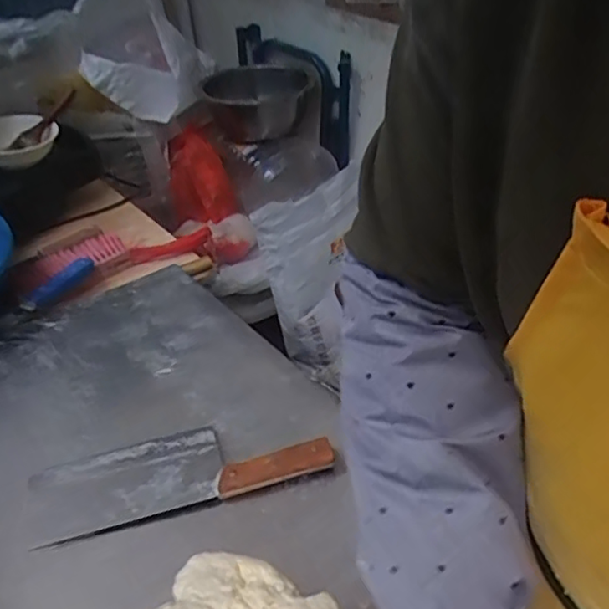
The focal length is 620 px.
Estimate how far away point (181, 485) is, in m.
0.611
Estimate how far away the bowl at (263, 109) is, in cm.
159.7
